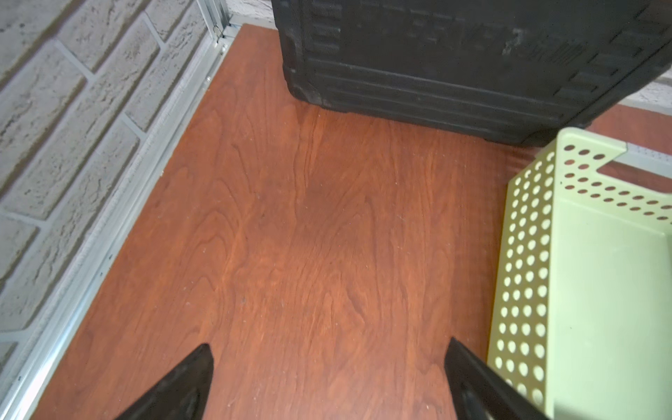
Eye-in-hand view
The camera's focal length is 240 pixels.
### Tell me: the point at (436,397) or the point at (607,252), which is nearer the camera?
The point at (436,397)

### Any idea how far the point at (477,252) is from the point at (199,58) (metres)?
0.510 m

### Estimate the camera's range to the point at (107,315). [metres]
0.252 m

